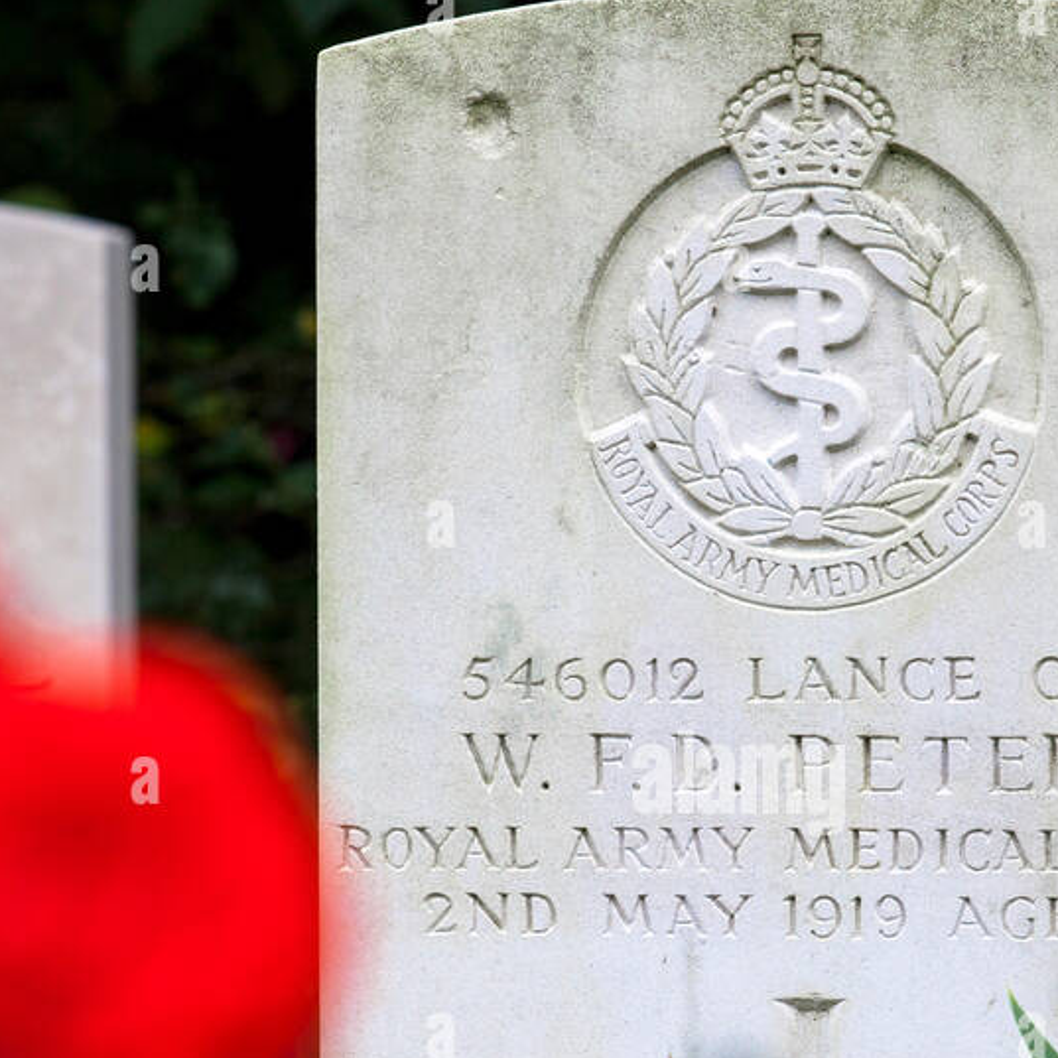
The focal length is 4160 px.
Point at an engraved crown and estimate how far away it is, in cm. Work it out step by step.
Position in the image: (808, 123)
Endpoints: (722, 129), (895, 121)
Size in the image = √((895 − 722)² + (129 − 121)²) = 173 px
Actual size ≈ 6.5 cm
Distance = focal length × actual size / size in the image = 4160 × 6.5 / 173 = 156.3 cm
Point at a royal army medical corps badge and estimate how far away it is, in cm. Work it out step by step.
Position in the image: (814, 353)
Endpoints: (804, 605), (818, 42)
Size in the image = √((818 − 804)² + (605 − 42)²) = 563 px
Actual size ≈ 21.2 cm
Distance = focal length × actual size / size in the image = 4160 × 21.2 / 563 = 156.6 cm
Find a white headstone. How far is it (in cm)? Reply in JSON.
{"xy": [856, 666], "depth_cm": 156.3}
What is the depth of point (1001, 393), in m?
1.566
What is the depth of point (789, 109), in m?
1.559
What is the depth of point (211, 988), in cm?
65.3
